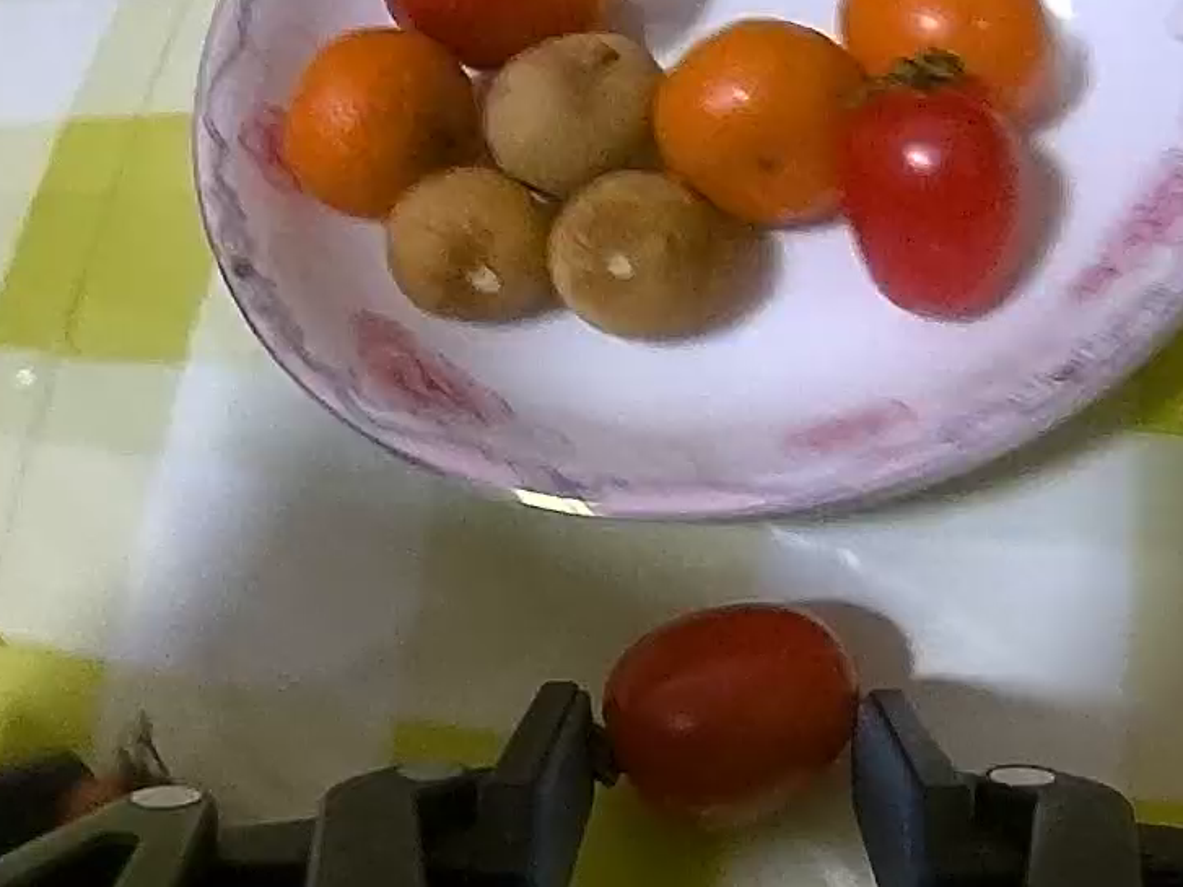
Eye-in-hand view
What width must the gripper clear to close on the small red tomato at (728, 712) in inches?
1.2

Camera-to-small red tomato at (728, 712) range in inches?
5.3

